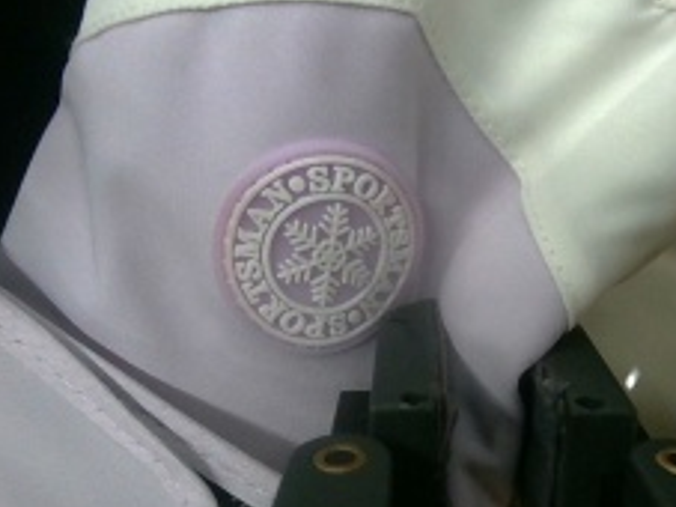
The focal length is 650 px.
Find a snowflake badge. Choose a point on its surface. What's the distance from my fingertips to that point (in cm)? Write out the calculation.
Where the fingertips would meet: pixel (461, 368), depth ≈ 11.2 cm
Snowflake badge: pixel (320, 234), depth ≈ 9.0 cm
Forward = object depth − fingertip depth = 9.0 − 11.2 = -2.2 cm
Right of the fingertips ≈ -2.1 cm
Down from the fingertips ≈ -2.0 cm
Total distance = √(forward² + right² + down²) = √((-2.2)² + (-2.1)² + (-2.0)²) = 3.6 cm
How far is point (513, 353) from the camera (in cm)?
9.1
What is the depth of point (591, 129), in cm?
8.8
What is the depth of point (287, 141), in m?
0.086
